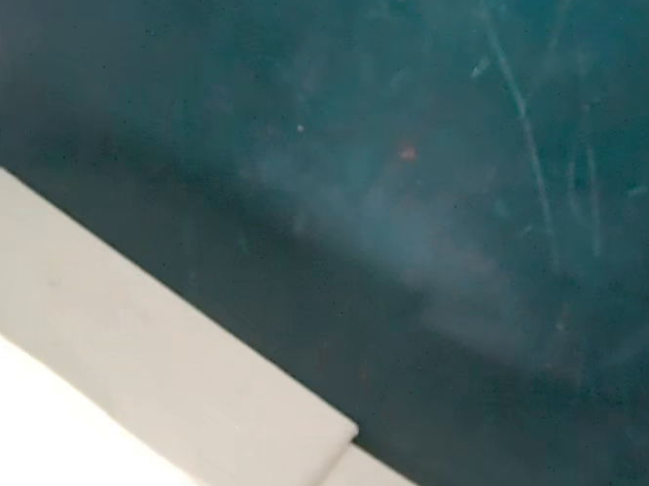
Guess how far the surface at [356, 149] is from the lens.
105 millimetres.
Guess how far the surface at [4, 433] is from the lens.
82 millimetres.
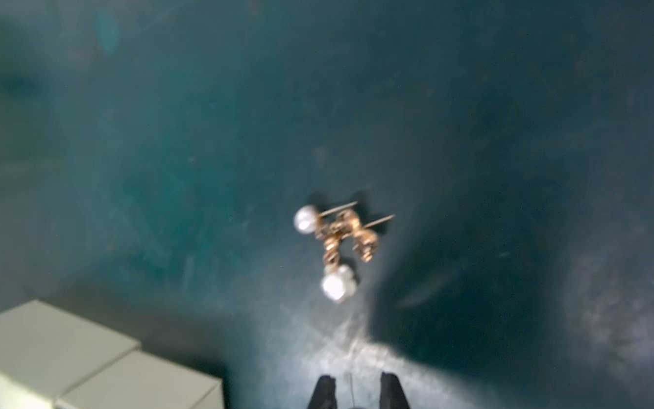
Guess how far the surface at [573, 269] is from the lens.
80 millimetres.
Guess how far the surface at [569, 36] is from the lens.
73 millimetres.
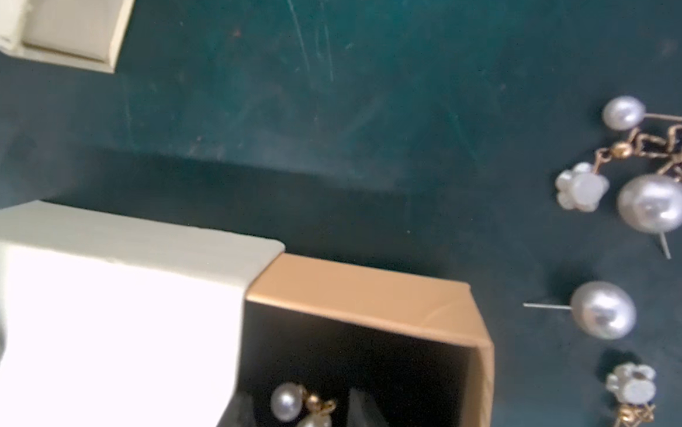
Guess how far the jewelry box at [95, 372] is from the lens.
96 millimetres.
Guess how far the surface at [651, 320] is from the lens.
122 millimetres.
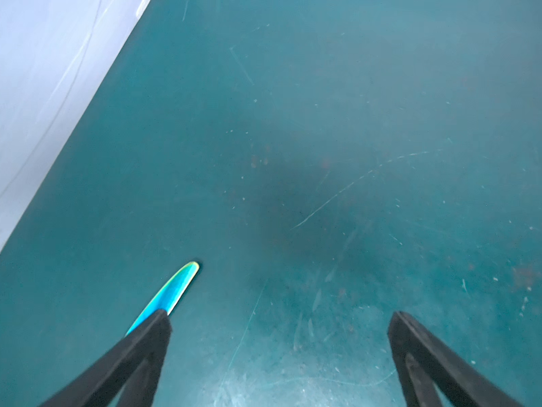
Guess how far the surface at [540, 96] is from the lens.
179 millimetres.
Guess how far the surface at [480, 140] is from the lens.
177 millimetres.
